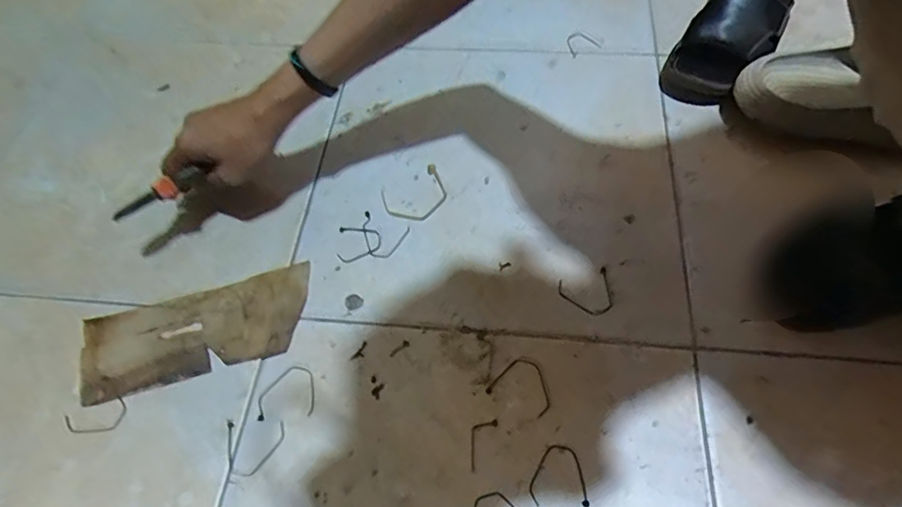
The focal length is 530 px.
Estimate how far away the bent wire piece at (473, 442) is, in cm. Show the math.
Edges: (496, 419), (470, 470)
Actual size ≈ 4.9 cm
Apparent size = √((496 − 470)² + (470 − 419)²) = 57 px
Distance = focal length × actual size ÷ apparent size = 530 × 4.9 ÷ 57 = 45.6 cm
